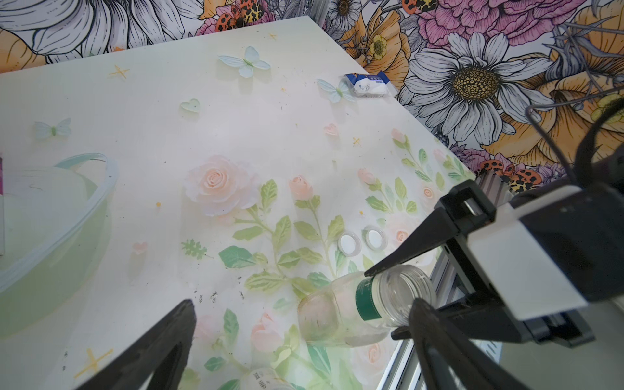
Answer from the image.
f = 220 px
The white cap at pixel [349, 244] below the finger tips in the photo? no
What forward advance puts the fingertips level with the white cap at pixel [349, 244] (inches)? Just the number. 9.6
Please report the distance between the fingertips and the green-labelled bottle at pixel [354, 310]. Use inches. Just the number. 4.5
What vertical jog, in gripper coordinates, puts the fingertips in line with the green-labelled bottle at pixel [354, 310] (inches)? down by 3.4
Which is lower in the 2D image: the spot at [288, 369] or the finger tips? the spot at [288, 369]
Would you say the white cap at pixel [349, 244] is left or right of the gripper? right
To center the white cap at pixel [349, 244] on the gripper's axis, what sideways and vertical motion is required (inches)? right by 3.1; down by 6.8
